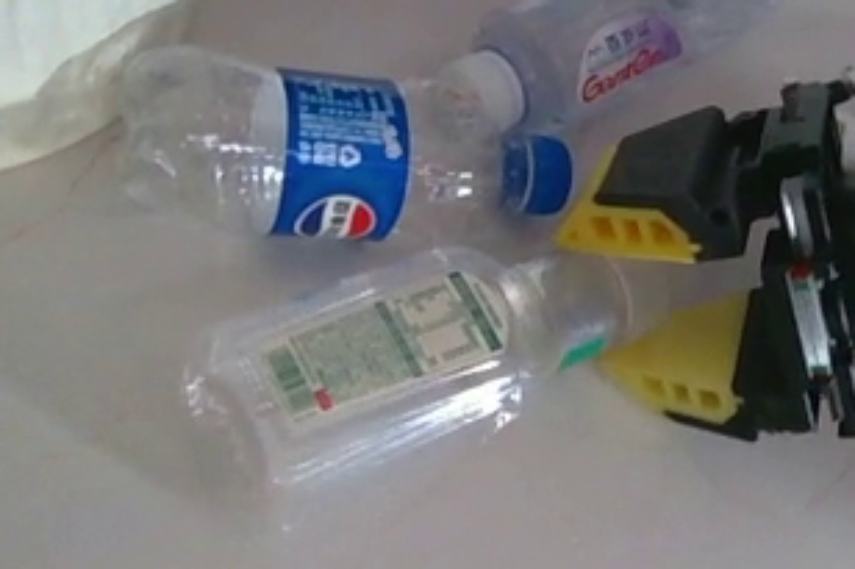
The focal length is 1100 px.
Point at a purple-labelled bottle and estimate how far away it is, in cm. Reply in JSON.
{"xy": [625, 40], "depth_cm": 43.2}
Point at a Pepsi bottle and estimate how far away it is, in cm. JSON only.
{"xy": [320, 145], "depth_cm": 34.9}
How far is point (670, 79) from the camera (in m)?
0.503
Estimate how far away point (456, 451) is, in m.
0.378
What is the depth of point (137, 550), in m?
0.323
